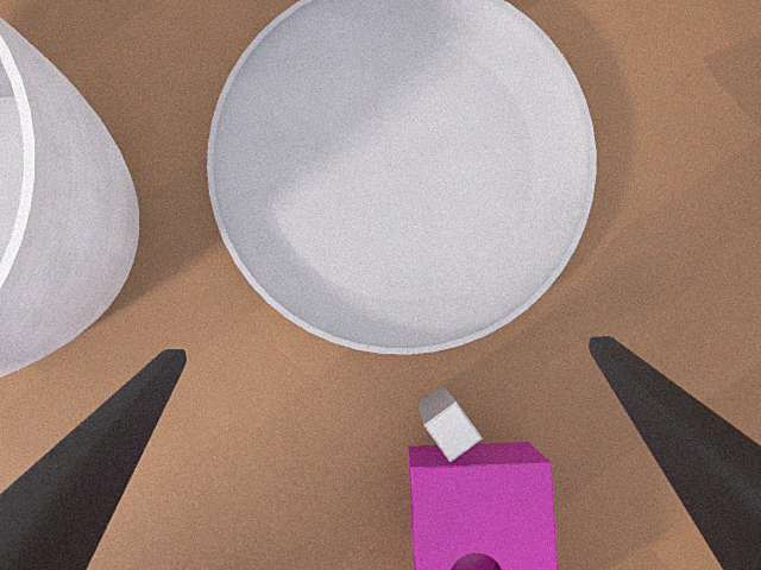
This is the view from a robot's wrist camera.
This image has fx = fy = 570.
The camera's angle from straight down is 4 degrees.
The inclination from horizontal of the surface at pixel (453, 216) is 0 degrees.
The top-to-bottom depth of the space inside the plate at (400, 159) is 1.1 centimeters.
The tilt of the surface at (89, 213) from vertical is 4 degrees.
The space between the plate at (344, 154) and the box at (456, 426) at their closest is 1.5 centimeters.
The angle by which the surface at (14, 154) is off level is 0 degrees.
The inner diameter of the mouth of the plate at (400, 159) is 15.8 centimeters.
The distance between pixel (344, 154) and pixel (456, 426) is 12.7 centimeters.
